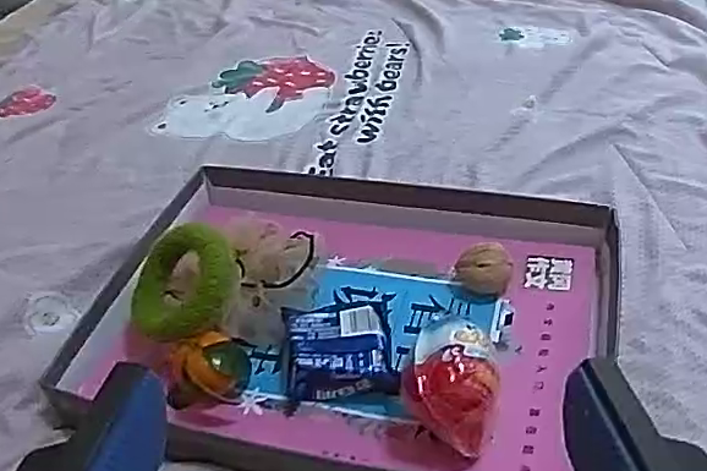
Measure the width of the blue snack packet @ (339, 346) from the image. -> 5.4 cm
What depth would a depth sensor at the camera report for the blue snack packet @ (339, 346)? -> 40.0 cm
